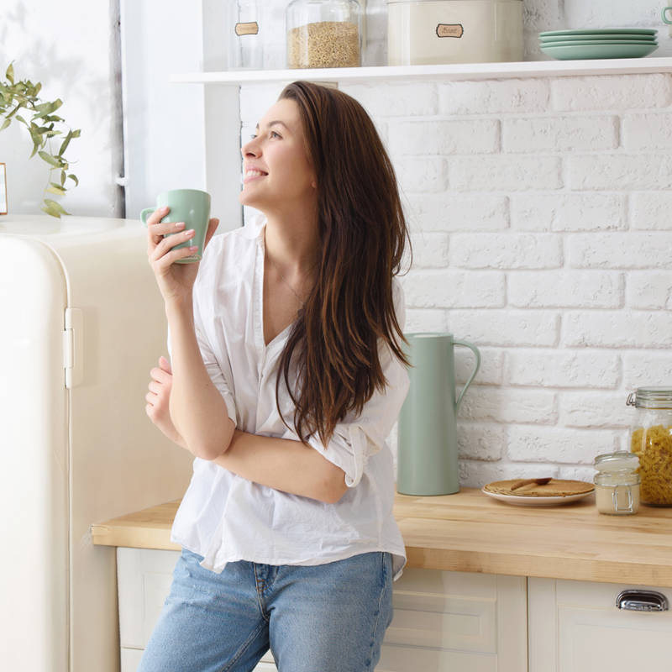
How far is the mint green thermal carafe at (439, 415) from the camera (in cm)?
338.3
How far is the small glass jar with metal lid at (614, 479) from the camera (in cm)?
320.8
